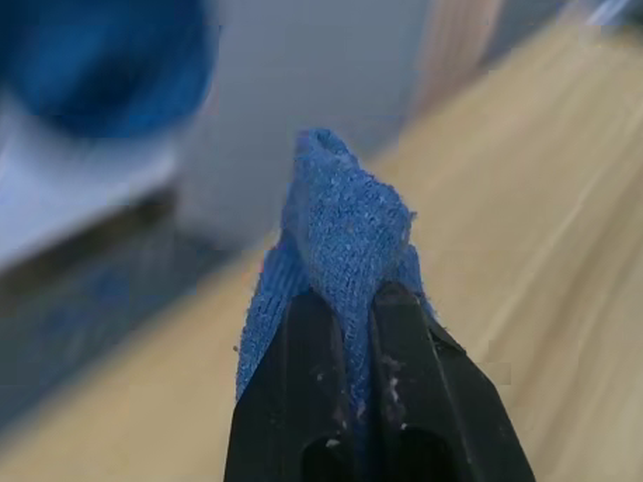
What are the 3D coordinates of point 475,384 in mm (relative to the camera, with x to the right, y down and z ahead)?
(20, 18, 70)

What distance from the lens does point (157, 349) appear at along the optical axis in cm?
21.0

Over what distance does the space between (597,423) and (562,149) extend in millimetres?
167

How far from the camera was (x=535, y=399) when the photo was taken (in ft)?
0.694

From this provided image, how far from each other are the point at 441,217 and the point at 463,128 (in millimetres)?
80

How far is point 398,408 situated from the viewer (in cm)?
6.3

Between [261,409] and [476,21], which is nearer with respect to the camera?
[261,409]

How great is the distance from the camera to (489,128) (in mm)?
327

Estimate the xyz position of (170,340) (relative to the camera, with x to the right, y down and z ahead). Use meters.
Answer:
(-0.059, 0.039, 0.213)

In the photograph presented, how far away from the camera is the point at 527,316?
240 millimetres

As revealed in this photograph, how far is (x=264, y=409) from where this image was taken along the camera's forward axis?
0.224 feet

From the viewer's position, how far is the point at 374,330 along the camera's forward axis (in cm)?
7.5

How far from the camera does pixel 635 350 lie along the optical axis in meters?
0.234

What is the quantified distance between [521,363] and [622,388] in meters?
0.041

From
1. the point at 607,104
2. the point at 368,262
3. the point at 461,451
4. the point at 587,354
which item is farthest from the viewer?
the point at 607,104

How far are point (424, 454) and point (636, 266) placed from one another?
252 mm

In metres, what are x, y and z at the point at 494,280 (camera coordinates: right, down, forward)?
(0.079, 0.018, 0.252)

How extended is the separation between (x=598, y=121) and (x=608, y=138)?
0.016m

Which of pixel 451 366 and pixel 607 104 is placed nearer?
pixel 451 366

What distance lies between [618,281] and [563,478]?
0.110 meters

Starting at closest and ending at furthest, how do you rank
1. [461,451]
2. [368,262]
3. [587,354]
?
[461,451]
[368,262]
[587,354]

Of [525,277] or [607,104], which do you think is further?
[607,104]

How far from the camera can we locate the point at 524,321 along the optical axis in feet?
0.782
